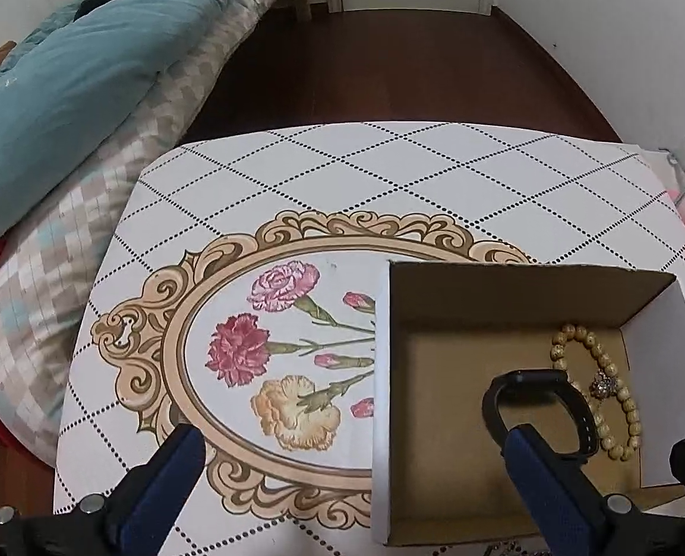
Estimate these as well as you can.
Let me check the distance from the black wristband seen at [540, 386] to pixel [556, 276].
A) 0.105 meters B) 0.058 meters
B
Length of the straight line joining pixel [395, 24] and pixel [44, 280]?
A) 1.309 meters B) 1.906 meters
B
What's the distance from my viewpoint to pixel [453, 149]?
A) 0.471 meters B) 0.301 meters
B
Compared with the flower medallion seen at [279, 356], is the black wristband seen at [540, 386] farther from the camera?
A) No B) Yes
A
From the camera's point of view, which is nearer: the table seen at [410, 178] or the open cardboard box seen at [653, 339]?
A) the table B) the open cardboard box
B
